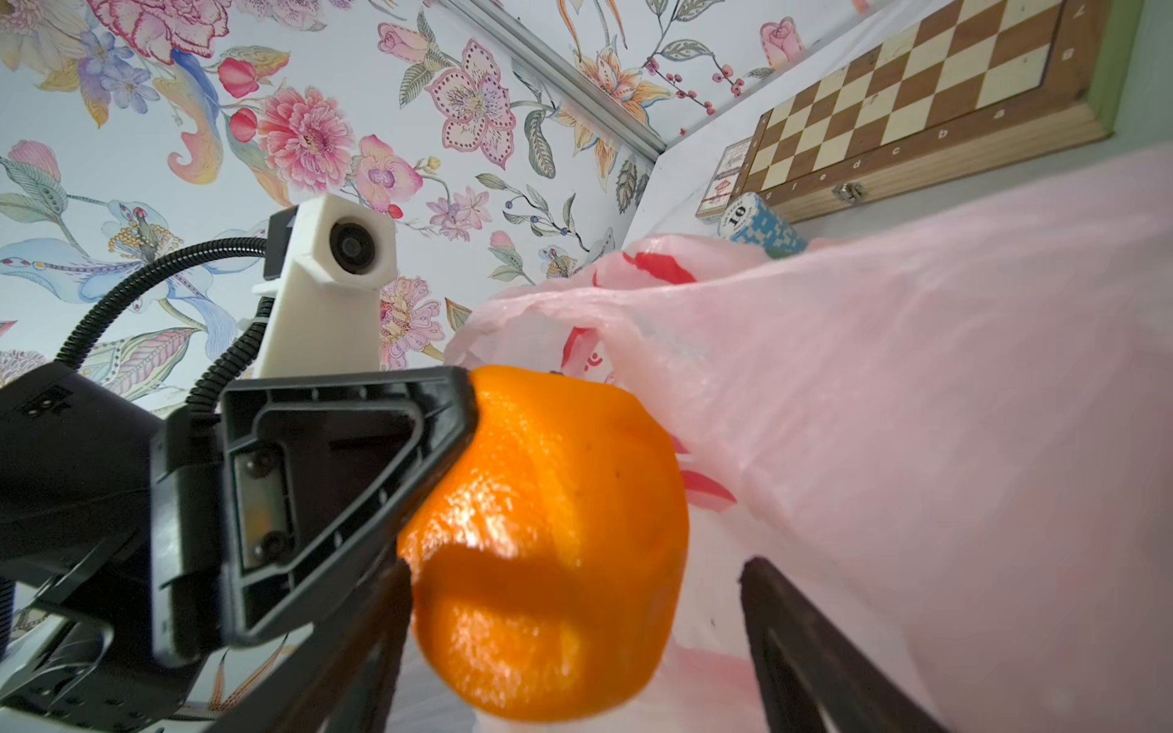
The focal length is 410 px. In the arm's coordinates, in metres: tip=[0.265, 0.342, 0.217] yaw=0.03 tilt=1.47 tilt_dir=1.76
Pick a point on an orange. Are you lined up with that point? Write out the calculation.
Orange: at (551, 507)
Going straight down, the gripper lands at: (566, 580)
Gap right in the picture ≈ 0.017 m (measured in the arm's xy plane; from this camera angle, the point appears left of the landing spot)
Gap up in the picture ≈ 0.003 m
Picture right, in the arm's axes = (cos(yaw), sin(yaw)) = (cos(0.03), sin(0.03)) = (1.000, 0.030)
Picture up, in the arm's axes = (-sin(yaw), cos(yaw)) = (-0.030, 1.000)
Move = gap right × picture right + gap up × picture up = 0.017 × (1.000, 0.030) + 0.003 × (-0.030, 1.000) = (0.017, 0.004) m
Target = tip + move = (0.265, 0.342) + (0.017, 0.004) = (0.282, 0.346) m
Distance to move = √(0.017² + 0.004²) = 0.017 m
Lined up (within 0.02 m)? 0.017 < 0.02, so yes
